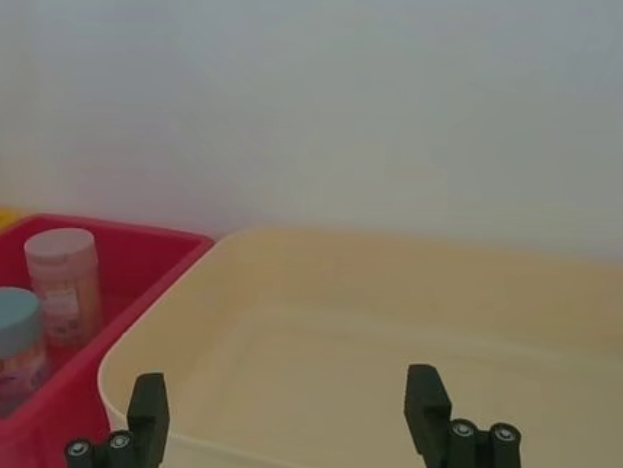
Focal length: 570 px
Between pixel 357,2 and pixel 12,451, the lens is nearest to pixel 12,451.
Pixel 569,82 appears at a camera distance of 0.383 metres.
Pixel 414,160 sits 0.428 metres from the camera.
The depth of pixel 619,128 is 0.388 metres.
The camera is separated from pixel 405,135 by 0.422 metres.
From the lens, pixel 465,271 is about 0.436 metres away.
